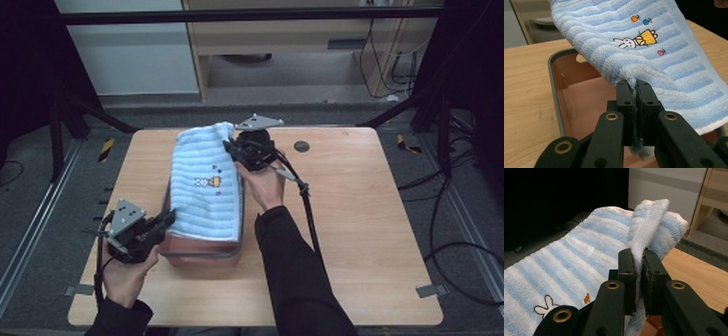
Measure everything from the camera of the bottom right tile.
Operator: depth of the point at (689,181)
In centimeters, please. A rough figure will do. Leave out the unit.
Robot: 113
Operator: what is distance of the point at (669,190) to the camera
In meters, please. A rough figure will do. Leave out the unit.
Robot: 1.25
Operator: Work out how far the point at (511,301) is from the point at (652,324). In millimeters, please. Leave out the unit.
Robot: 236
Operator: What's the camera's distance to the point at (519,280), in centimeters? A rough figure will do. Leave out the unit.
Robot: 15
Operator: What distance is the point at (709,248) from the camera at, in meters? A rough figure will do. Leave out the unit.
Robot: 1.25
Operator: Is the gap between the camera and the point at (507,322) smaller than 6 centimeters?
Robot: No.
